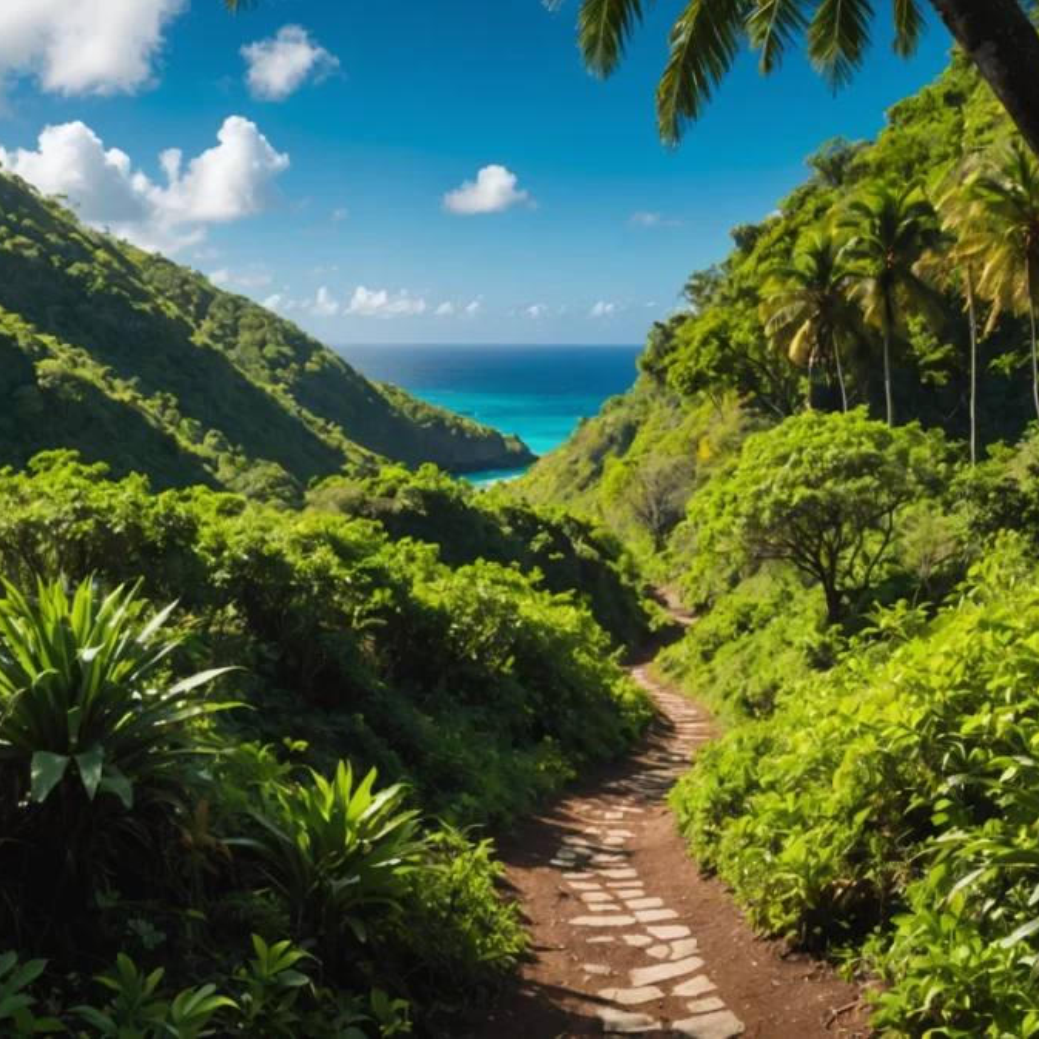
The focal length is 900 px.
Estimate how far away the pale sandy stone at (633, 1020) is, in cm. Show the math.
Edges: (599, 1017), (661, 1024)
Physical size ≈ 29.9 cm
Size in pixels = sqrt((661 - 599)^2 + (1024 - 1017)^2) = 62 px
Depth = focal length * physical size / size in pixels = 900 * 29.9 / 62 = 434.0 cm
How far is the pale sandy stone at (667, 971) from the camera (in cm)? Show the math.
Edges: (630, 979), (704, 963)
Physical size ≈ 41.3 cm
Size in pixels = sqrt((704 - 630)^2 + (979 - 963)^2) = 76 px
Depth = focal length * physical size / size in pixels = 900 * 41.3 / 76 = 489.1 cm
